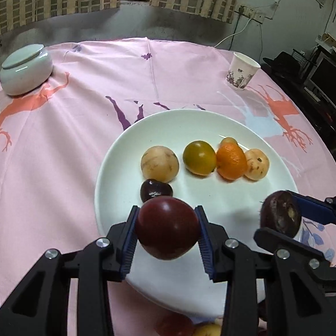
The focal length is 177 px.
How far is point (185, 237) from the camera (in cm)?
9.2
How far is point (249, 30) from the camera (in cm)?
82.5
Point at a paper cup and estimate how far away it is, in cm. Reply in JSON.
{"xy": [242, 71], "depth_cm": 33.4}
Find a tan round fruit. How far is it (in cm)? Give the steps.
Position in the image: (159, 164)
Edge pixels: (140, 160), (179, 166)
Span in the image = √((179 - 140)² + (166 - 160)²) = 39 px
Real span ≈ 4.1 cm
Depth = focal length × real span / span in the image = 177 × 4.1 / 39 = 18.6 cm
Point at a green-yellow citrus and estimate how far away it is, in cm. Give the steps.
Position in the image: (199, 158)
Edge pixels: (198, 140), (200, 175)
Span in the image = √((200 - 198)² + (175 - 140)²) = 35 px
Real span ≈ 4.1 cm
Depth = focal length × real span / span in the image = 177 × 4.1 / 35 = 20.7 cm
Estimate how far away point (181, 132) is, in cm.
24.0
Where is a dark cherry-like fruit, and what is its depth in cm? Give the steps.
Position in the image: (155, 191)
Edge pixels: (140, 192), (170, 185)
Span in the image = √((170 - 140)² + (192 - 185)²) = 31 px
Real span ≈ 3.1 cm
Depth = focal length × real span / span in the image = 177 × 3.1 / 31 = 17.7 cm
